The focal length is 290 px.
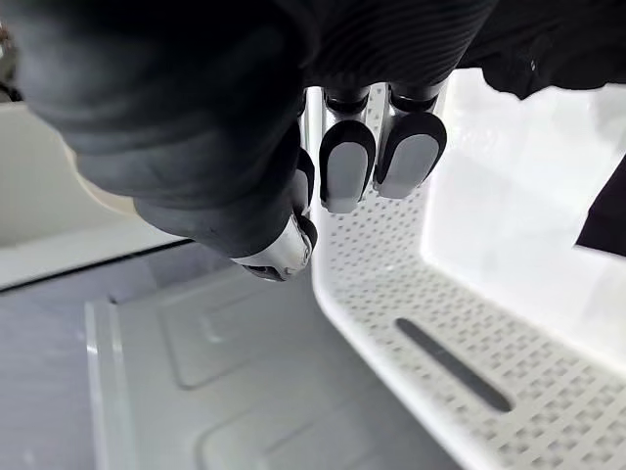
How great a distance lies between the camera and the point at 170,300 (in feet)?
1.446

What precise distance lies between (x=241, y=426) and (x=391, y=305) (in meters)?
0.202

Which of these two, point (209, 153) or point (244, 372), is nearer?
point (209, 153)

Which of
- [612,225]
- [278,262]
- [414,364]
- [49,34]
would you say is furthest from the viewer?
[414,364]

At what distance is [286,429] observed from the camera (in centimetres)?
30.9

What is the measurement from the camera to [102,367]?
0.364 m

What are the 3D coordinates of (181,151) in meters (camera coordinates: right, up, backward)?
(-0.020, 0.015, -0.047)

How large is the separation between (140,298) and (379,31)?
0.481 m

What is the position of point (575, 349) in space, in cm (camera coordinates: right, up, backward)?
(22.7, -8.6, -24.5)

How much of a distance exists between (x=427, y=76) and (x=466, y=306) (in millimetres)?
274

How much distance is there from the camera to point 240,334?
39.5 centimetres

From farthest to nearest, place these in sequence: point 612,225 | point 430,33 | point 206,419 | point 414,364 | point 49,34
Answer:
point 206,419, point 414,364, point 612,225, point 430,33, point 49,34

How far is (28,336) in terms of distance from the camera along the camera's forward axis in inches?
16.65

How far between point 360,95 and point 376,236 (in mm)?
233

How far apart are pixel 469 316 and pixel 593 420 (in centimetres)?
10.8

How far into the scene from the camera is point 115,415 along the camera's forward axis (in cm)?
32.0

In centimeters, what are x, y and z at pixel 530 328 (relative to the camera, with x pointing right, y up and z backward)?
(20.5, -7.5, -26.7)

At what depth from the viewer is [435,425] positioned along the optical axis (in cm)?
20.9

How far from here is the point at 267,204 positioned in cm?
6.6

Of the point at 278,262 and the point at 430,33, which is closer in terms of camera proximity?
the point at 430,33

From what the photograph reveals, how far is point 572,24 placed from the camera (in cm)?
12.0

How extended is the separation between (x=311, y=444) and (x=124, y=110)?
0.338 metres
